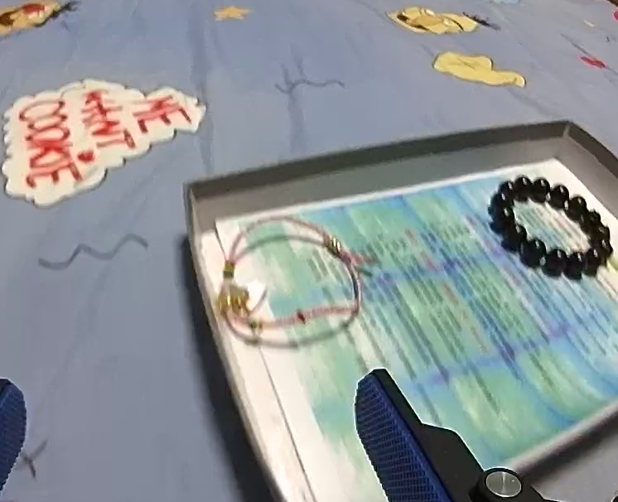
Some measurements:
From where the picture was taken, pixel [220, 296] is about 243 millimeters away.
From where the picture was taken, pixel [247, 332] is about 233 millimeters away.
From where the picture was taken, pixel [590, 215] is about 306 millimeters away.
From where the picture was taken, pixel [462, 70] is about 458 millimeters away.
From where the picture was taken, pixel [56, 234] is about 259 millimeters away.
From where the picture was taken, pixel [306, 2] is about 568 millimeters away.
